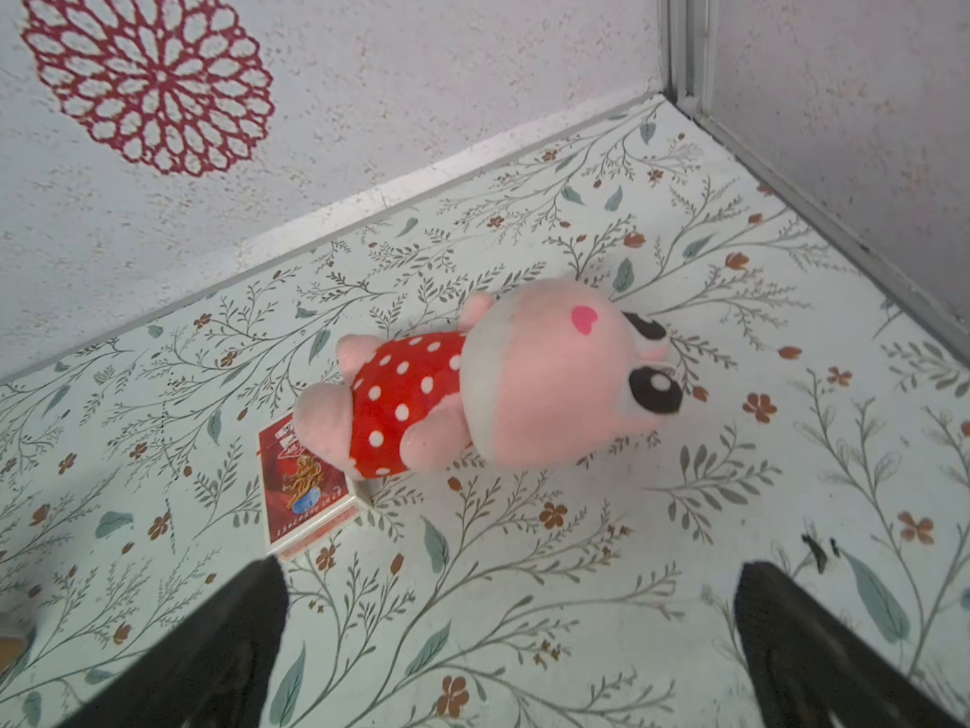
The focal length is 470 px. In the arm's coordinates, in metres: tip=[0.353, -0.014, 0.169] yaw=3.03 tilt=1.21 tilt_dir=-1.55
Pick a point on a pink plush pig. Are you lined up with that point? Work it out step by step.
Pink plush pig: pixel (549, 379)
Spot straight below the gripper: (624, 680)
Error right in the picture ~ -0.007 m
Error up in the picture ~ 0.100 m
Picture right, in the arm's axes = (cos(yaw), sin(yaw)) = (cos(3.03), sin(3.03)) = (-0.994, 0.111)
Picture up, in the arm's axes = (-sin(yaw), cos(yaw)) = (-0.111, -0.994)
Move = error right * picture right + error up * picture up = -0.007 * (-0.994, 0.111) + 0.100 * (-0.111, -0.994) = (-0.004, -0.100) m
Goal = tip + move = (0.353, -0.014) + (-0.004, -0.100) = (0.349, -0.114) m
Length of the move = sqrt((-0.004)**2 + (-0.100)**2) = 0.100 m
Lined up (within 0.02 m)? 0.100 >= 0.02, so no
